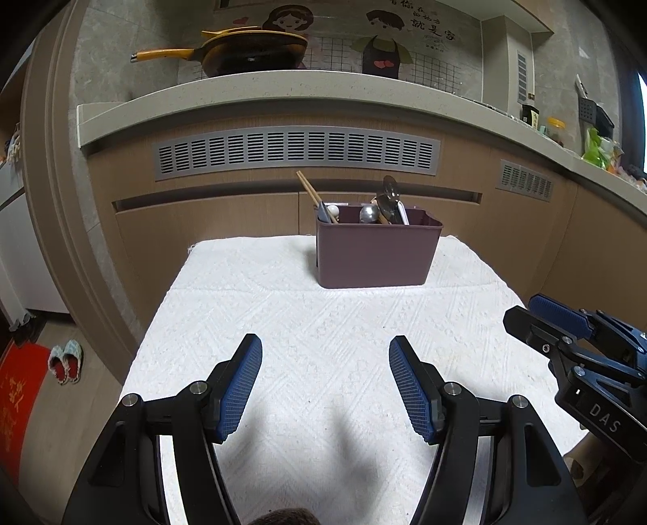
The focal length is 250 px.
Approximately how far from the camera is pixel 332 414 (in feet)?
0.68

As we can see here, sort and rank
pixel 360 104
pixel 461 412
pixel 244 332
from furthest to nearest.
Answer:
pixel 360 104, pixel 244 332, pixel 461 412

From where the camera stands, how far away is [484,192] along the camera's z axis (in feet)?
1.65

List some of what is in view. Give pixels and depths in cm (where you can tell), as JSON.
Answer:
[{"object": "white quilted cloth", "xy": [283, 323], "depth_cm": 30.7}, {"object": "red mat", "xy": [18, 408]}]

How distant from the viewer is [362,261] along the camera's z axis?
34.9 centimetres

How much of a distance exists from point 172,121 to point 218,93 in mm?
115

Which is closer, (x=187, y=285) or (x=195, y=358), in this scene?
(x=195, y=358)

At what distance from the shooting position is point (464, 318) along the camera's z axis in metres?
0.32

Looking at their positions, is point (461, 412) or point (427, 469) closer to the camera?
point (461, 412)

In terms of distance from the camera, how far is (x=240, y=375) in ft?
0.29

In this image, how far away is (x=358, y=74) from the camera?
32.8 centimetres

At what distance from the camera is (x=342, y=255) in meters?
0.34

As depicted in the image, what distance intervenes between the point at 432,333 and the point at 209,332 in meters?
0.29

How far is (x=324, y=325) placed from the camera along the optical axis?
0.31 meters

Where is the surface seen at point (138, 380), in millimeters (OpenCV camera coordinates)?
(-214, 123, 206)

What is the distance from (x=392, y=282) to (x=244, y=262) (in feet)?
0.83

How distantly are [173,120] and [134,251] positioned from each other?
324 mm

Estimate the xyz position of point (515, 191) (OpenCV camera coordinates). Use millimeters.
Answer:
(523, -223, 505)
